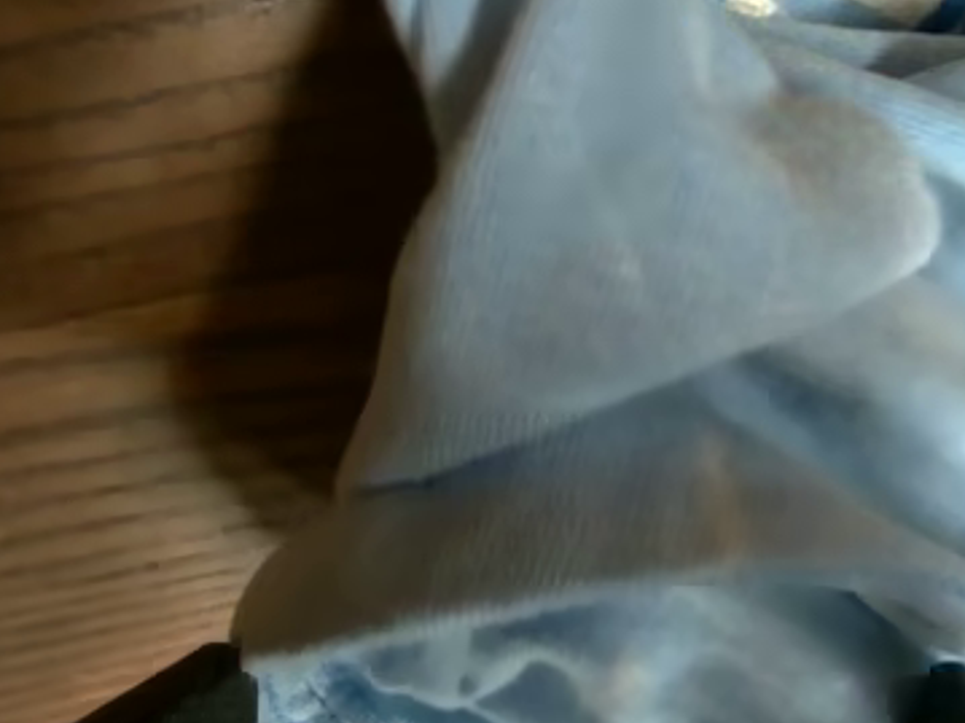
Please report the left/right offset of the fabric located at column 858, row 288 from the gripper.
0.026 metres to the right

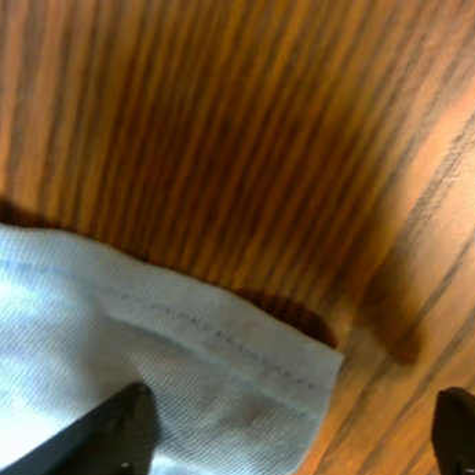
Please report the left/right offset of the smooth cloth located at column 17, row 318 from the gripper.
0.054 metres to the left

